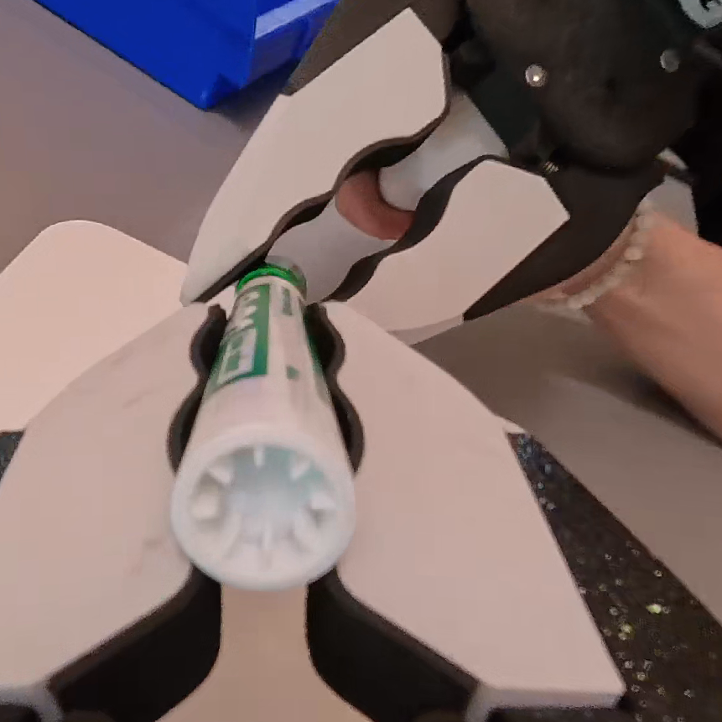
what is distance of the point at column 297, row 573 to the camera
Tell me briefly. Along the camera's viewing axis, the point at column 297, row 573 is 0.067 meters out.
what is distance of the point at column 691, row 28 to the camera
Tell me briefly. Along the camera's viewing axis, the point at column 691, row 28 is 0.200 meters out.
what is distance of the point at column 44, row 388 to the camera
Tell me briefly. Along the camera's viewing axis, the point at column 44, row 388 is 0.213 meters out.
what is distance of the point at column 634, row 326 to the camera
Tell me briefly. Along the camera's viewing axis, the point at column 634, row 326 is 0.330 meters out.
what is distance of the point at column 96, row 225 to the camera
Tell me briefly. Along the camera's viewing axis, the point at column 96, row 225 is 0.268 meters out.
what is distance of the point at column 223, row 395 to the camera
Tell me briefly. Along the camera's viewing axis, the point at column 223, row 395 is 0.075 meters out.
